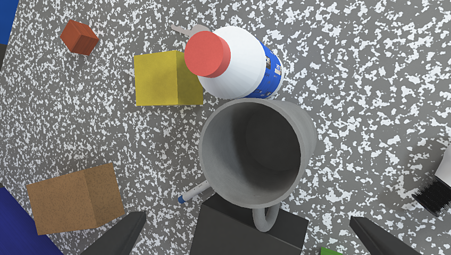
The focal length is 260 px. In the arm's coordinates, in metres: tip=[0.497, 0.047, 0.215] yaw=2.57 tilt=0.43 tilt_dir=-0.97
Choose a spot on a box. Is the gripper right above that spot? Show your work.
Box: pixel (241, 232)
Spot straight below the gripper: (302, 148)
Offset right in the picture ≈ -0.048 m
Offset up in the picture ≈ -0.079 m
Picture right, in the arm's axes = (cos(yaw), sin(yaw)) = (cos(2.57), sin(2.57)) = (-0.841, 0.541)
Picture up, in the arm's axes = (-sin(yaw), cos(yaw)) = (-0.541, -0.841)
Move = offset right * picture right + offset up * picture up = -0.048 * (-0.841, 0.541) + (-0.079) * (-0.541, -0.841) = (0.083, 0.040) m
Goal = tip + move = (0.497, 0.047) + (0.083, 0.040) = (0.580, 0.087) m
Length of the move = sqrt(0.083^2 + 0.040^2) = 0.092 m
Lined up (within 0.02 m)? 0.092 >= 0.02, so no
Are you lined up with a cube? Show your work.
Cube: pixel (78, 37)
Spot straight below the gripper: (302, 148)
Offset right in the picture ≈ -0.310 m
Offset up in the picture ≈ 0.135 m
Picture right, in the arm's axes = (cos(yaw), sin(yaw)) = (cos(2.57), sin(2.57)) = (-0.841, 0.541)
Picture up, in the arm's axes = (-sin(yaw), cos(yaw)) = (-0.541, -0.841)
Move = offset right * picture right + offset up * picture up = -0.310 * (-0.841, 0.541) + 0.135 * (-0.541, -0.841) = (0.188, -0.281) m
Goal = tip + move = (0.497, 0.047) + (0.188, -0.281) = (0.685, -0.234) m
Length of the move = sqrt(0.188^2 + (-0.281)^2) = 0.338 m
Lined up (within 0.02 m)? 0.338 >= 0.02, so no
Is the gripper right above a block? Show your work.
Block: pixel (165, 80)
Spot straight below the gripper: (302, 148)
Offset right in the picture ≈ -0.143 m
Offset up in the picture ≈ 0.070 m
Picture right, in the arm's axes = (cos(yaw), sin(yaw)) = (cos(2.57), sin(2.57)) = (-0.841, 0.541)
Picture up, in the arm's axes = (-sin(yaw), cos(yaw)) = (-0.541, -0.841)
Move = offset right * picture right + offset up * picture up = -0.143 * (-0.841, 0.541) + 0.070 * (-0.541, -0.841) = (0.082, -0.136) m
Goal = tip + move = (0.497, 0.047) + (0.082, -0.136) = (0.579, -0.089) m
Length of the move = sqrt(0.082^2 + (-0.136)^2) = 0.159 m
Lined up (within 0.02 m)? 0.159 >= 0.02, so no
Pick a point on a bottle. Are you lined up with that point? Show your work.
Bottle: pixel (233, 64)
Spot straight below the gripper: (302, 148)
Offset right in the picture ≈ -0.039 m
Offset up in the picture ≈ 0.076 m
Picture right, in the arm's axes = (cos(yaw), sin(yaw)) = (cos(2.57), sin(2.57)) = (-0.841, 0.541)
Picture up, in the arm's axes = (-sin(yaw), cos(yaw)) = (-0.541, -0.841)
Move = offset right * picture right + offset up * picture up = -0.039 * (-0.841, 0.541) + 0.076 * (-0.541, -0.841) = (-0.008, -0.085) m
Goal = tip + move = (0.497, 0.047) + (-0.008, -0.085) = (0.489, -0.038) m
Length of the move = sqrt((-0.008)^2 + (-0.085)^2) = 0.085 m
Lined up (within 0.02 m)? 0.085 >= 0.02, so no
